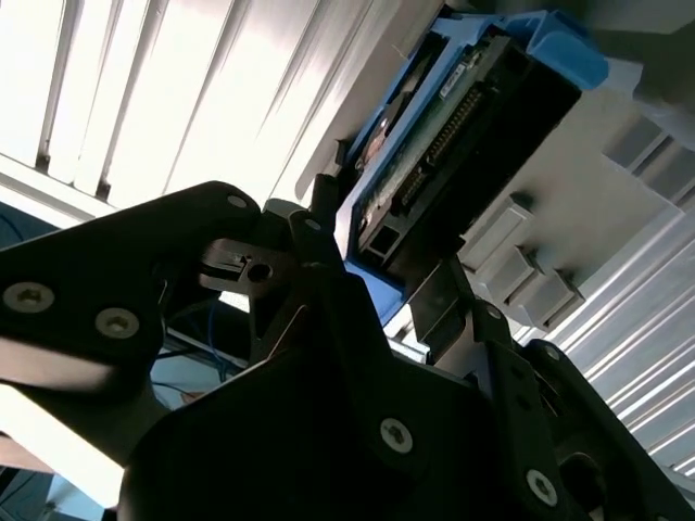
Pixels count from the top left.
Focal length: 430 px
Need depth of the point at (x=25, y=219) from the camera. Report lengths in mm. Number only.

1251

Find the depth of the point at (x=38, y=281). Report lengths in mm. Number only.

68

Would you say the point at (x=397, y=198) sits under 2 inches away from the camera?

nope

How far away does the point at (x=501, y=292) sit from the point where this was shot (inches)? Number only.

11.1

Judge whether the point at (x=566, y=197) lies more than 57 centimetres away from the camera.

nope

